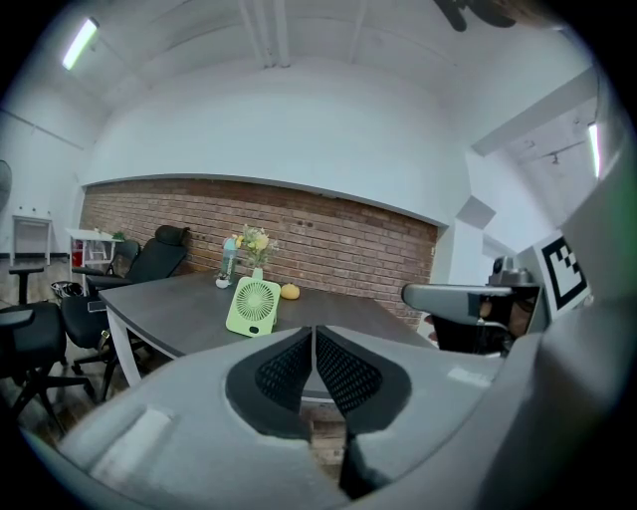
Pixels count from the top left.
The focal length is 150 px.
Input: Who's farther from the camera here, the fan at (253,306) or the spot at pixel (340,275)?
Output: the spot at pixel (340,275)
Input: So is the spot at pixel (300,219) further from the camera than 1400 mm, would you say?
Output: no
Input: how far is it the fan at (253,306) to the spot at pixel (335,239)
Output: 778 mm
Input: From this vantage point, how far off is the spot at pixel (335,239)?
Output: 1064 mm
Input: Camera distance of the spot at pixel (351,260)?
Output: 1069 mm
